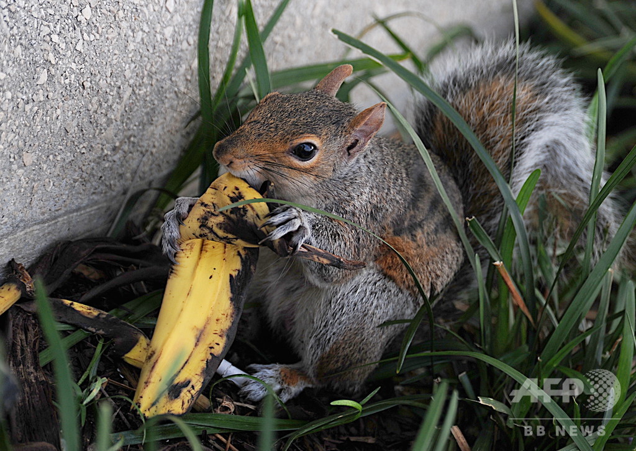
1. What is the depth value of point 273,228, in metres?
0.321
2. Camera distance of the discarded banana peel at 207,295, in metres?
0.325
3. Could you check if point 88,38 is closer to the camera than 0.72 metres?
yes
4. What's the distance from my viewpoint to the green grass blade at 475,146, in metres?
0.355
